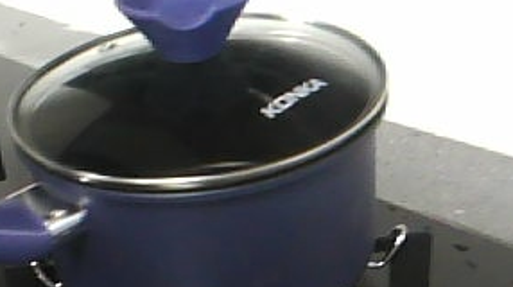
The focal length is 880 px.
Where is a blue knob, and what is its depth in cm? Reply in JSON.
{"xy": [185, 20], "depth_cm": 37.7}
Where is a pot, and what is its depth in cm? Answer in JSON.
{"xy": [225, 182], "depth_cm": 33.0}
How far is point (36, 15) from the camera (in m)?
0.99
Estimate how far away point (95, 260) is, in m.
0.37
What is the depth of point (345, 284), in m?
0.39
